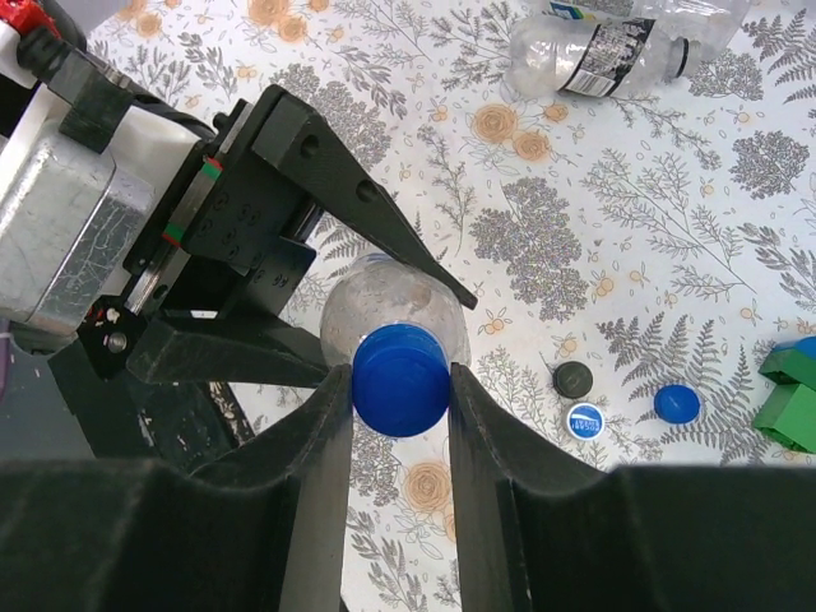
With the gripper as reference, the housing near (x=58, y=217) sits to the left.
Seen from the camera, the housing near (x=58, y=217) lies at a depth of 4.0 in.
